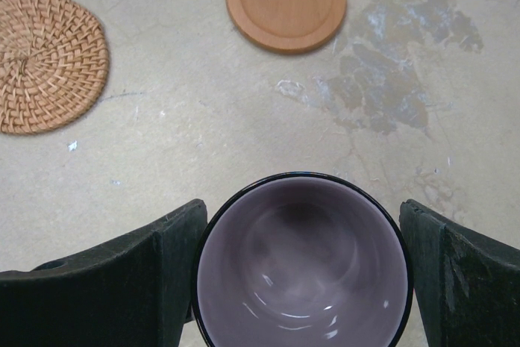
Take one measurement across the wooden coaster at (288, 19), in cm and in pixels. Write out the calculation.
Real size ≈ 7.9 cm
Opposite edges: (233, 21), (342, 21)
Apparent size = 342 - 233 = 109 px
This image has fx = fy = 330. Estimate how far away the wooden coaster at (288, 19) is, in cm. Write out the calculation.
Depth = focal length × real size / apparent size = 330 × 7.9 / 109 = 23.9 cm
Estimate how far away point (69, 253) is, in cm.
20.1
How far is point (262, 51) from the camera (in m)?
0.24
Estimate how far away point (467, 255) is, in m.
0.09
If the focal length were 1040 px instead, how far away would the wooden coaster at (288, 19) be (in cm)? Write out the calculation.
Depth = focal length × real size / apparent size = 1040 × 7.9 / 109 = 75.4 cm
